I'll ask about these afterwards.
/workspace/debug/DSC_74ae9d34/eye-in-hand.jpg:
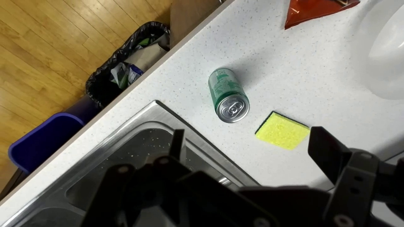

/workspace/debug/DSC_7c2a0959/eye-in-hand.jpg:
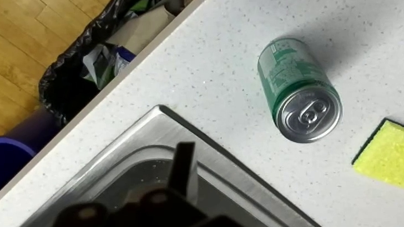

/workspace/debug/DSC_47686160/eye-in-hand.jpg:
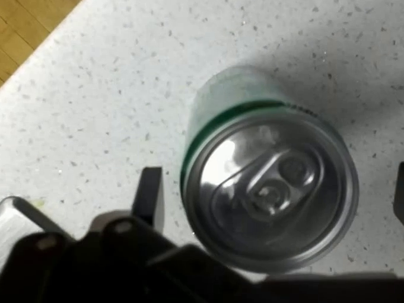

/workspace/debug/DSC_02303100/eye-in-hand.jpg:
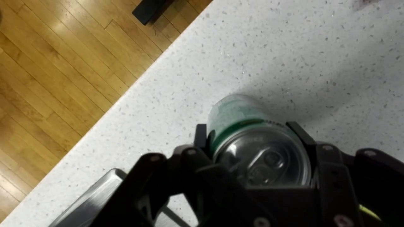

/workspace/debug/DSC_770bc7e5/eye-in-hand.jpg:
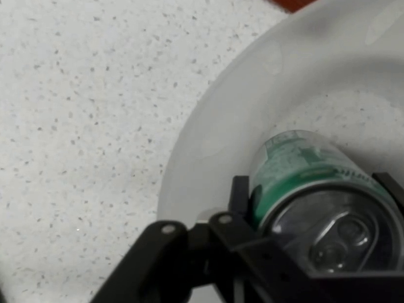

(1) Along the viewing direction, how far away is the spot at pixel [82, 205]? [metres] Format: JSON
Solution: {"result_m": 0.240}
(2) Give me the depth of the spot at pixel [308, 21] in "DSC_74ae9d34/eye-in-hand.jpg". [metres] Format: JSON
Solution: {"result_m": 0.405}
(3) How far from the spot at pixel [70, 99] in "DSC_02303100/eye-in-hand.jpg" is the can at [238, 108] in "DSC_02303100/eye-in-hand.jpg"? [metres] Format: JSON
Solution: {"result_m": 1.246}
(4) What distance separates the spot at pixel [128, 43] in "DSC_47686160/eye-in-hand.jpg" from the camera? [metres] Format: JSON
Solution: {"result_m": 0.223}
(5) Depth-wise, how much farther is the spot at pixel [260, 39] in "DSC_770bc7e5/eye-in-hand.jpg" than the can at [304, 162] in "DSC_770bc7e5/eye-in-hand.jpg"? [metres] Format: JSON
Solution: {"result_m": 0.063}
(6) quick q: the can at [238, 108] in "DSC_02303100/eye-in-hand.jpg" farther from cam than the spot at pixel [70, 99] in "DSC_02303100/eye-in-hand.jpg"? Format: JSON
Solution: {"result": false}
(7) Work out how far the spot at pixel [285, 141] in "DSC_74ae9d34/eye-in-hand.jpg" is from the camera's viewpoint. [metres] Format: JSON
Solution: {"result_m": 0.549}
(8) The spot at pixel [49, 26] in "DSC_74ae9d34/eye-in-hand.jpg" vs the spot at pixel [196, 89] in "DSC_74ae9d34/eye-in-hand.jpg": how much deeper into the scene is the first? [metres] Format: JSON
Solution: {"result_m": 0.760}
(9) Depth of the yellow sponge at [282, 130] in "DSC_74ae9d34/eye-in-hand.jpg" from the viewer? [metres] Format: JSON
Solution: {"result_m": 0.529}
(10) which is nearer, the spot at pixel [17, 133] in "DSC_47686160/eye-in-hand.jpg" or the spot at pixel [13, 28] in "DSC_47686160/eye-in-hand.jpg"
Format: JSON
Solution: {"result": "spot at pixel [17, 133] in \"DSC_47686160/eye-in-hand.jpg\""}
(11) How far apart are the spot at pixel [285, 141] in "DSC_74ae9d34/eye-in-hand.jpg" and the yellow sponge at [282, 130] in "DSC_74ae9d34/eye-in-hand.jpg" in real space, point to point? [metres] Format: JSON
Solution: {"result_m": 0.036}
